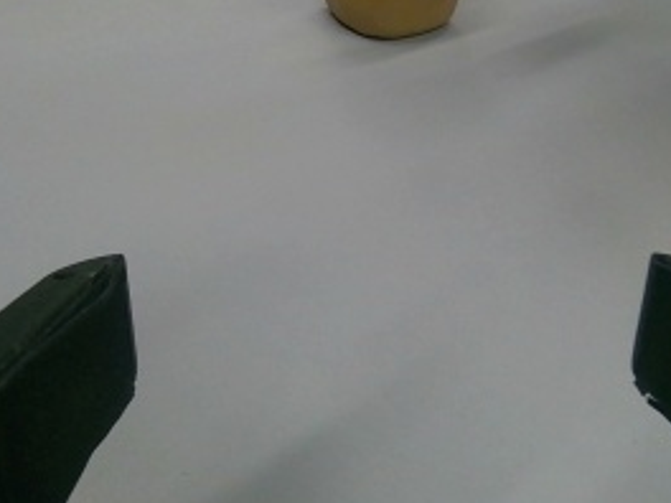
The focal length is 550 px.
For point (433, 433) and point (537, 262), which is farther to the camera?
point (537, 262)

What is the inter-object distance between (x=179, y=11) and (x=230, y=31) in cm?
4.0

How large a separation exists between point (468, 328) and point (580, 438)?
45 millimetres

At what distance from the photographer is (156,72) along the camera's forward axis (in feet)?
0.893

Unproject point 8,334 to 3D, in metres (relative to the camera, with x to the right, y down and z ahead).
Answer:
(-0.040, 0.010, 0.066)

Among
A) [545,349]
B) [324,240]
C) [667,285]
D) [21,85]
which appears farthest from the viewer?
[21,85]

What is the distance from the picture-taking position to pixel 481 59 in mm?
322

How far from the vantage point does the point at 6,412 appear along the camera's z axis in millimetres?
60

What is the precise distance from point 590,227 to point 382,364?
0.115m

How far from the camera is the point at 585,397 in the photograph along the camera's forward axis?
6.60 inches

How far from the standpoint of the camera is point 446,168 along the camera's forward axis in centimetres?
24.1

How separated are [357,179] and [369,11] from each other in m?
0.136

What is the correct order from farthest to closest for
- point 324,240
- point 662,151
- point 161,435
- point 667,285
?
point 662,151 → point 324,240 → point 161,435 → point 667,285

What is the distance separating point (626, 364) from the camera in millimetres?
178

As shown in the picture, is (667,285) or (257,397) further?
(257,397)

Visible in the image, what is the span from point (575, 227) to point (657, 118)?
12.1 centimetres

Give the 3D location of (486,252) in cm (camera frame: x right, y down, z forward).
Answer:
(5.6, 0.0, 20.7)

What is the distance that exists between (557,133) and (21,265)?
24.2 centimetres

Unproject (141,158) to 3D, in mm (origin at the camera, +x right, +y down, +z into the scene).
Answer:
(-80, -38, 223)

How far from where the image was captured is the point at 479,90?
29.5cm

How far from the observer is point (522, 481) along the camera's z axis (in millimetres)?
147

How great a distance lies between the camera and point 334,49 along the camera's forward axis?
0.311 m

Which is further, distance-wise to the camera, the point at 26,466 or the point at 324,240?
the point at 324,240
